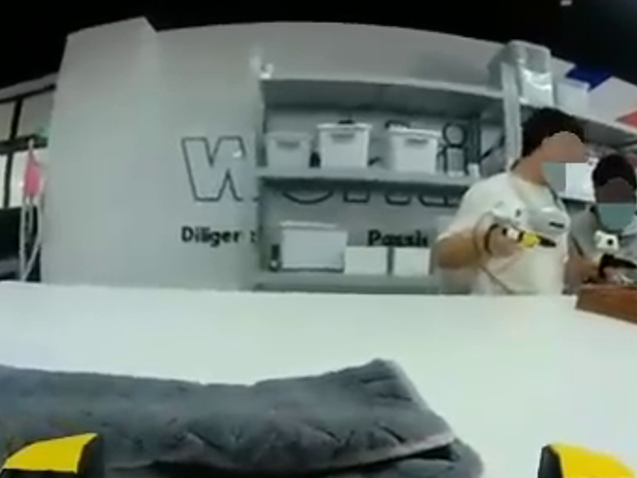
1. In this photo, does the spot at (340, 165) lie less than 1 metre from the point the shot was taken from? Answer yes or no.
No.
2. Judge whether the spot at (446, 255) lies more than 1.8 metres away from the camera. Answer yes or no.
No.
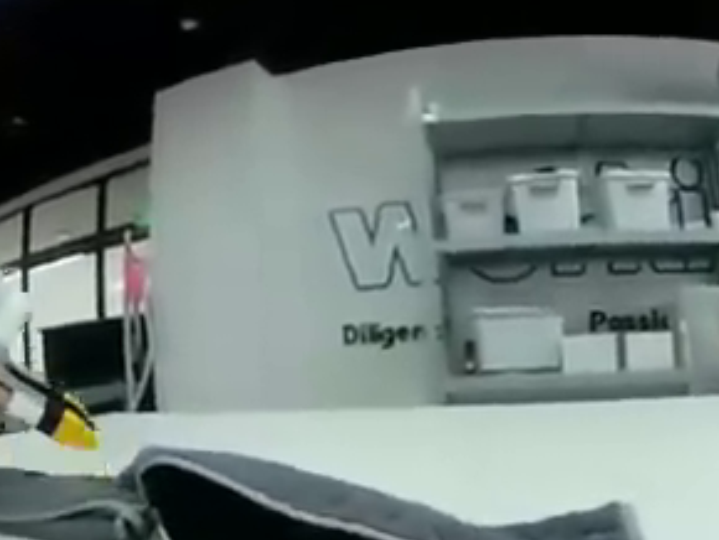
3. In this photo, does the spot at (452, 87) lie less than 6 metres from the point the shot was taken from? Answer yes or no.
Yes.
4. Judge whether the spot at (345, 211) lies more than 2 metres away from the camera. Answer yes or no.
Yes.
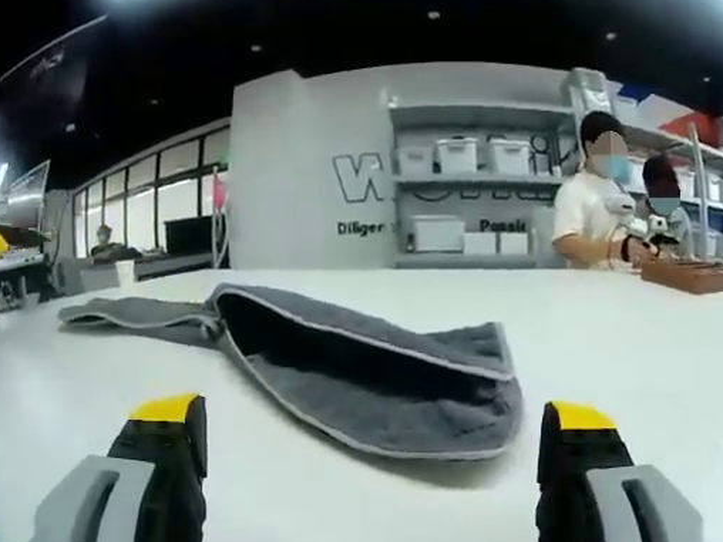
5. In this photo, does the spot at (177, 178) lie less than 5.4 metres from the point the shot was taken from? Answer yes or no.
Yes.
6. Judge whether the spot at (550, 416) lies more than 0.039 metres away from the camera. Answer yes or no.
Yes.
